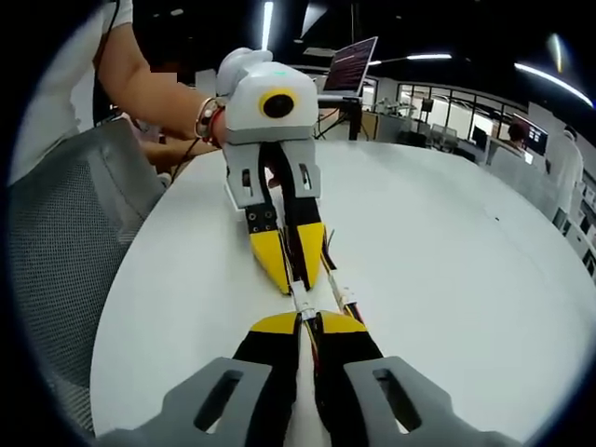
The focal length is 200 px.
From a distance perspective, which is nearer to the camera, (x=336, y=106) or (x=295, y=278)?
(x=295, y=278)

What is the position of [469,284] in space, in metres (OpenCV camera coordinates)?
(0.168, 0.058, 0.141)

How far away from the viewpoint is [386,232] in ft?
0.68

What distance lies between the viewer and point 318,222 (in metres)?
0.15

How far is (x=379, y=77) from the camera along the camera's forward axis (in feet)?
15.31

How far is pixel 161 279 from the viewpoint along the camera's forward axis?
140 mm

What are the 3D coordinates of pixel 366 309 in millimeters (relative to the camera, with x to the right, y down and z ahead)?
(45, 61, 131)

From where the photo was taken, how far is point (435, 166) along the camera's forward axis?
0.48m

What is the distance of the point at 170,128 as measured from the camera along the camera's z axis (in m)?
0.20

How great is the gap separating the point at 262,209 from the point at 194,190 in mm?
210

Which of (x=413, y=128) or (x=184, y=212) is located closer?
(x=184, y=212)

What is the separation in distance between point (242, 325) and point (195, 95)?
270 mm

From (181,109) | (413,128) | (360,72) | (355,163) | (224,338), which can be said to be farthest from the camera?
(413,128)

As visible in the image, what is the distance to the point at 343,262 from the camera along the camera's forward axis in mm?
171

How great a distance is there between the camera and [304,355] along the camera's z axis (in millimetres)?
105

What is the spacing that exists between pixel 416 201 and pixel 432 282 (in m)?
0.17

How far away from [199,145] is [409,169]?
54.5 centimetres

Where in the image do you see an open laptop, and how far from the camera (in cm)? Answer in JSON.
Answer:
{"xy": [349, 67], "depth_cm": 52.0}
